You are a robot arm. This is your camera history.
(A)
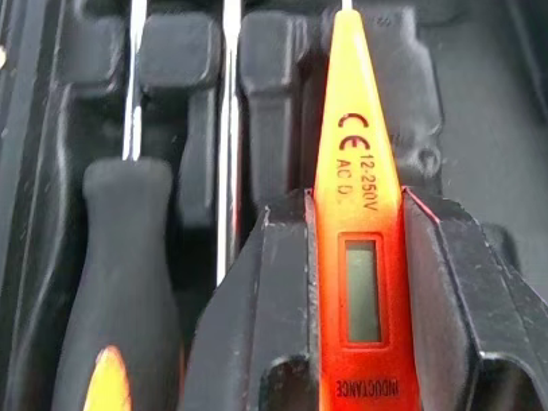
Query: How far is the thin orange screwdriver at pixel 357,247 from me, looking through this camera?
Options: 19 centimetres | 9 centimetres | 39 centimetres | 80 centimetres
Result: 9 centimetres
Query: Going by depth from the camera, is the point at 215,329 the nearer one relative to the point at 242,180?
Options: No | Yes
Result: Yes
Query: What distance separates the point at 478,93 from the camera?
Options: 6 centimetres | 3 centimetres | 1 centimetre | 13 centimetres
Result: 13 centimetres
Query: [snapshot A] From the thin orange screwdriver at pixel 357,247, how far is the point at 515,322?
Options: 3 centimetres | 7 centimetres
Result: 3 centimetres
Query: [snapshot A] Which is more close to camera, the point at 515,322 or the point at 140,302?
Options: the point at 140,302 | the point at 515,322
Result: the point at 515,322
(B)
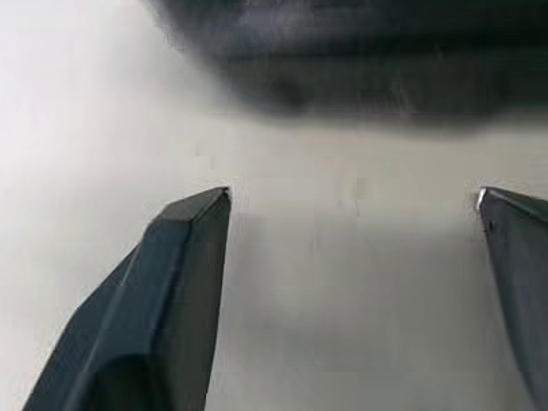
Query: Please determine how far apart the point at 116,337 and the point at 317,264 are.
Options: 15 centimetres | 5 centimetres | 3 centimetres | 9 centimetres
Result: 5 centimetres
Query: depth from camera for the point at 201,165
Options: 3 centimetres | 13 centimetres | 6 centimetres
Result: 13 centimetres
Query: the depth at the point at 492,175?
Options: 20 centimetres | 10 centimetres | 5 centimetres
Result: 10 centimetres
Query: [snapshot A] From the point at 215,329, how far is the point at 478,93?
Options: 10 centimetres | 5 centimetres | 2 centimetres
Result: 10 centimetres
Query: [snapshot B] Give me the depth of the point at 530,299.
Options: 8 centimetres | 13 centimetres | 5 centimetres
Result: 8 centimetres
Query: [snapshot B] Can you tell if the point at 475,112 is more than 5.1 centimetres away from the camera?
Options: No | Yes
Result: Yes
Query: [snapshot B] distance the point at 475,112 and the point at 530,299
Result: 4 centimetres
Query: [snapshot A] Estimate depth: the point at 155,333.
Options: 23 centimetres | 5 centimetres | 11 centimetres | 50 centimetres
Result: 11 centimetres
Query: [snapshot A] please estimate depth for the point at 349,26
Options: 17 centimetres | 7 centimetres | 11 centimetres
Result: 11 centimetres
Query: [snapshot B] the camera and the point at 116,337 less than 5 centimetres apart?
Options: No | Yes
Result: No
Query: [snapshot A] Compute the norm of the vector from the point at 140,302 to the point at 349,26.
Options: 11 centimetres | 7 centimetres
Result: 7 centimetres
